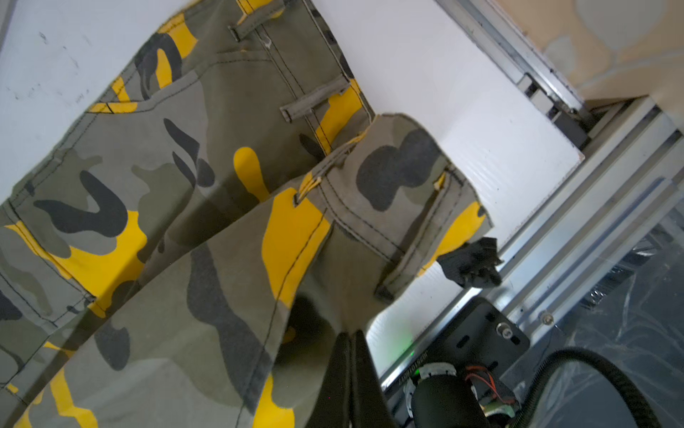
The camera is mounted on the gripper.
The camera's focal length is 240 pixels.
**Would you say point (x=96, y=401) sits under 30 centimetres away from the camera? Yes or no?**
yes

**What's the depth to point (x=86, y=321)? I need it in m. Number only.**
0.231

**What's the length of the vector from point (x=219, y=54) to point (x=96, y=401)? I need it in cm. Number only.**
24.1

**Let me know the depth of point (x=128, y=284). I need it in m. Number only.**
0.228

